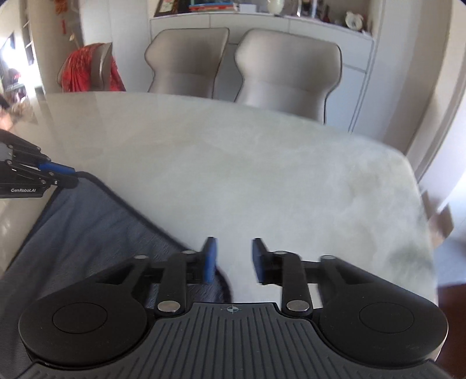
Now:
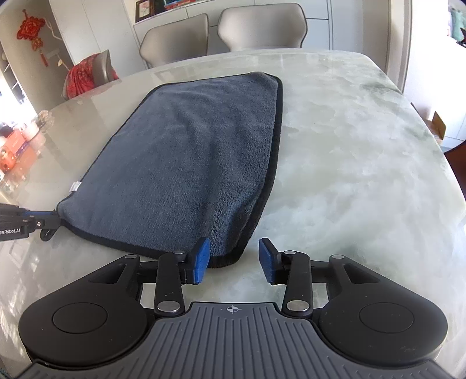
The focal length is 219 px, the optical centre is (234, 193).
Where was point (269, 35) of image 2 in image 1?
[293, 75]
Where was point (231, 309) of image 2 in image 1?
on the gripper
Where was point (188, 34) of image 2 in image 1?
[202, 48]
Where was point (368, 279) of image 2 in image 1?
on the gripper
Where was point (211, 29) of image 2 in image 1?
[230, 47]
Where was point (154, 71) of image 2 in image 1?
[133, 102]
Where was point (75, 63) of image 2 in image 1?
[84, 43]
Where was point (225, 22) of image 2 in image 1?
[246, 45]
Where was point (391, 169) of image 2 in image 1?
out of view
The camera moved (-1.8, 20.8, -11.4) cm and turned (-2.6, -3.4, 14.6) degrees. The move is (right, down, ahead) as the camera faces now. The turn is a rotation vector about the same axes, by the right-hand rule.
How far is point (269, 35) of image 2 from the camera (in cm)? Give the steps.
Same point in image 1: (293, 75)
Lens distortion: too large to triangulate
Depth ≈ 89.0 cm
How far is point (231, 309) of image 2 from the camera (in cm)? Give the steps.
Same point in image 1: it moves with the camera, so can't triangulate
Depth ≈ 5.7 cm
